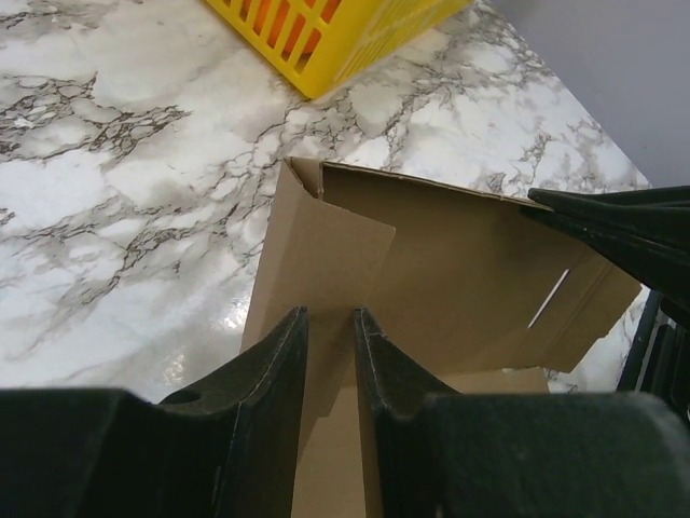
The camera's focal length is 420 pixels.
Looking down the gripper's axis, the fingertips are behind the yellow basket seen at (319, 42) by 216 mm.
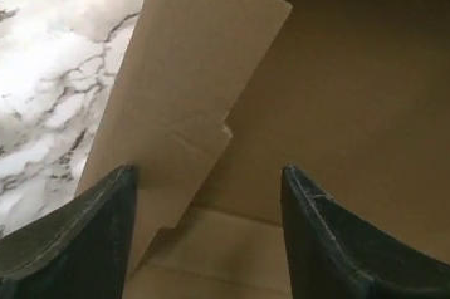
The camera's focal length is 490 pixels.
Looking down the gripper's axis, the fingertips are behind the box seen at (288, 47) by 46 mm.
